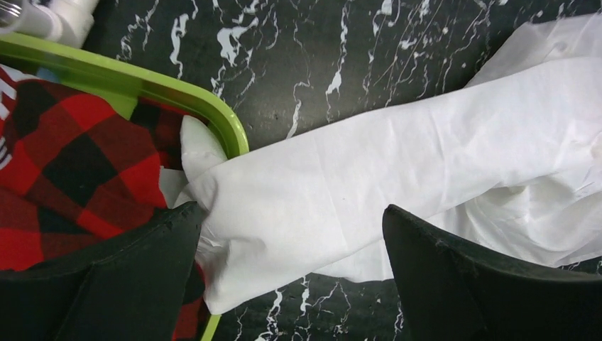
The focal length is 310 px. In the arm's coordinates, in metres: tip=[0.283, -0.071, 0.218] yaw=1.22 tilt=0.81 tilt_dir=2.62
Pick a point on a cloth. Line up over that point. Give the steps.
Cloth: at (80, 163)
Going straight down, the gripper lands at: (268, 183)
Offset right in the picture ≈ -0.128 m
Offset up in the picture ≈ 0.019 m
Picture right, in the arm's axes = (cos(yaw), sin(yaw)) = (cos(1.22), sin(1.22)) = (0.344, 0.939)
Picture up, in the arm's axes = (-sin(yaw), cos(yaw)) = (-0.939, 0.344)
Move = offset right × picture right + offset up × picture up = -0.128 × (0.344, 0.939) + 0.019 × (-0.939, 0.344) = (-0.062, -0.114) m
New position = tip + move = (0.283, -0.071) + (-0.062, -0.114) = (0.221, -0.185) m
Distance to move = √((-0.062)² + (-0.114)²) = 0.130 m
Lined up to begin with (within 0.02 m)? 0.130 ≥ 0.02, so no
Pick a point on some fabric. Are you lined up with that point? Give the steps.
Fabric: at (419, 155)
Going straight down, the gripper lands at: (268, 183)
Offset right in the picture ≈ 0.139 m
Offset up in the picture ≈ 0.023 m
Picture right, in the arm's axes = (cos(yaw), sin(yaw)) = (cos(1.22), sin(1.22)) = (0.344, 0.939)
Picture up, in the arm's axes = (-sin(yaw), cos(yaw)) = (-0.939, 0.344)
Move = offset right × picture right + offset up × picture up = 0.139 × (0.344, 0.939) + 0.023 × (-0.939, 0.344) = (0.026, 0.138) m
New position = tip + move = (0.283, -0.071) + (0.026, 0.138) = (0.309, 0.067) m
Distance to move = √(0.026² + 0.138²) = 0.140 m
Lined up (within 0.02 m)? 0.140 ≥ 0.02, so no
